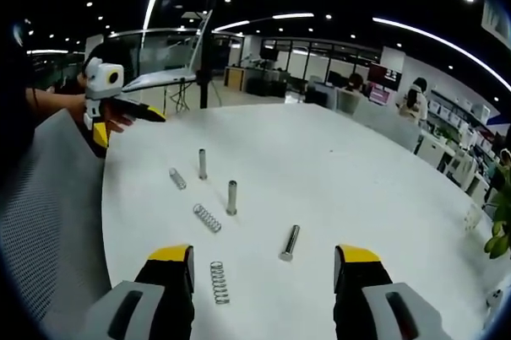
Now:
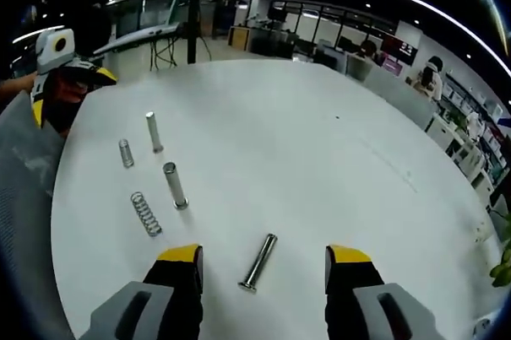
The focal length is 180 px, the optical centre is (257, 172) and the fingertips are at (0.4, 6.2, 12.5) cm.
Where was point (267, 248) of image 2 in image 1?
[295, 233]
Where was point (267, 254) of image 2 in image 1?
[295, 236]
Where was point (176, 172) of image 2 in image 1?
[235, 186]
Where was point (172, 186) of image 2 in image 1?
[230, 198]
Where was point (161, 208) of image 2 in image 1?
[217, 214]
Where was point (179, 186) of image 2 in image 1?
[234, 198]
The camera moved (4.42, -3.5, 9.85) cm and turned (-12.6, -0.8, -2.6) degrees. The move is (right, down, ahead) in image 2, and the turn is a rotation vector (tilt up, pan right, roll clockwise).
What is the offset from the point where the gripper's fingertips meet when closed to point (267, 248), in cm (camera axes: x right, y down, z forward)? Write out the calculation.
In image 1: (295, 233)
Lens distortion: small
Without the rotation = (295, 233) rotated by (12.6, 0.8, 2.6) degrees = (294, 193)
Parallax in y = 193 - 248 = -55 px
Pixels from centre = 193 - 172 = 21 px
Depth = (focal length * move down - pixels from centre * move ahead) / parallax = (180 * (-3.5) - 21 * 9.85) / (-55) = (-630 - 206.85) / (-55) = -836.85 / (-55) = 15.2 cm
Right of the camera: about 0.9 cm
Down from the camera: about 6.9 cm
Offset = (right, down, depth) - fingertips = (0.9, 6.9, 15.2) - (0.4, 6.2, 12.5) = (0.5, 0.7, 2.7) cm
If I closed now, would that point be between the fingertips? no
